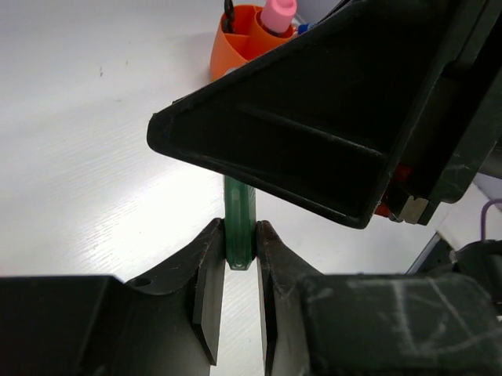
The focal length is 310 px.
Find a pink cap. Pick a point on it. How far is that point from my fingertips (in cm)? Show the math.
Where the fingertips would meet: pixel (241, 225), depth ≈ 14.9 cm
Pink cap: pixel (278, 12), depth ≈ 39.5 cm
Ahead = object depth − fingertip depth = 39.5 − 14.9 = 24.6 cm
Right of the fingertips ≈ 3.8 cm
Down from the fingertips ≈ -25.0 cm
Straight-line distance = √(ahead² + right² + down²) = √(24.6² + 3.8² + (-25.0)²) = 35.3 cm
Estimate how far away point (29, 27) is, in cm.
42.3
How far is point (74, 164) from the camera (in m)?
0.362
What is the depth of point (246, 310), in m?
0.360
